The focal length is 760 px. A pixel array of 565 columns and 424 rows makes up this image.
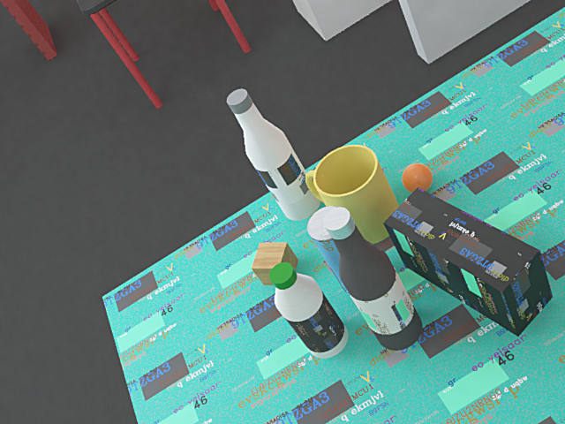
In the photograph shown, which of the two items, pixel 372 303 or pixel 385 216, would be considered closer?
pixel 372 303

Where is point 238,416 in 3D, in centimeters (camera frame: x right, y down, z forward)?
(-5.6, 26.1, 97.4)

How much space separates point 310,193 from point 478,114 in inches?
10.89

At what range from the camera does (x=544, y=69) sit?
113.9 centimetres

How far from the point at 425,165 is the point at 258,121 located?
0.797ft

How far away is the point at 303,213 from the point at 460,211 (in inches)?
11.36

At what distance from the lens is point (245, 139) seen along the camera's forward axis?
3.438 feet

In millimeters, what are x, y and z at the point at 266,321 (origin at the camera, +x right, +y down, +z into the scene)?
(-23, 152, 1052)

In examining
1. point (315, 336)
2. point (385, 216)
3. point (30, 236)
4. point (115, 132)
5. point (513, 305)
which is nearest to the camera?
point (513, 305)

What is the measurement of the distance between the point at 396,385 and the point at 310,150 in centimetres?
145.3

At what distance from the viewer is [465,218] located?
35.49 inches

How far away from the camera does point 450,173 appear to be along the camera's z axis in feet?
3.562

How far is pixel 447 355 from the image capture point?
2.988 ft

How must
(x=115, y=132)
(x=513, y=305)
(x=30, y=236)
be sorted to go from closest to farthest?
(x=513, y=305) < (x=30, y=236) < (x=115, y=132)

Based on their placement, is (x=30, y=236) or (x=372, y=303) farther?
(x=30, y=236)

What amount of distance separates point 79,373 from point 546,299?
1.541m

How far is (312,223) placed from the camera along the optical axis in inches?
37.18

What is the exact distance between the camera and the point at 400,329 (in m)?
0.910

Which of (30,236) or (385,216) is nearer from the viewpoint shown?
(385,216)

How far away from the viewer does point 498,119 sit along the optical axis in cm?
111.3

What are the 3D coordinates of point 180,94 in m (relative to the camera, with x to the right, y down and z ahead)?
(-0.372, -0.430, 2.783)

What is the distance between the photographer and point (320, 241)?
0.931 metres

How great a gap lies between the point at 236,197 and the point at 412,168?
4.236 feet
